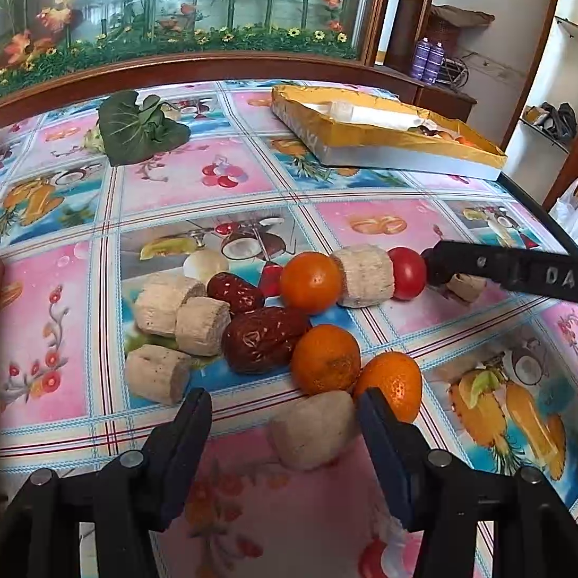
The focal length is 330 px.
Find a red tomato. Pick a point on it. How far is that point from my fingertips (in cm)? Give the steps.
Where the fingertips would meet: at (285, 393), depth ≈ 13.1 cm
Red tomato: at (408, 273), depth ≈ 17.9 cm
Forward = object depth - fingertip depth = 17.9 - 13.1 = 4.8 cm
Right of the fingertips ≈ 7.1 cm
Down from the fingertips ≈ -5.5 cm
Total distance = sqrt(forward^2 + right^2 + down^2) = sqrt(4.8^2 + 7.1^2 + (-5.5)^2) = 10.2 cm
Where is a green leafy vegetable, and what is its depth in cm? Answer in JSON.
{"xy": [141, 127], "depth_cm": 26.5}
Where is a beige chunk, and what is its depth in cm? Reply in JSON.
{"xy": [314, 432], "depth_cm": 11.6}
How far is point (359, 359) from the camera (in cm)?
13.9
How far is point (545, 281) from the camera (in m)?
0.101
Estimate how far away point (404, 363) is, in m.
0.129
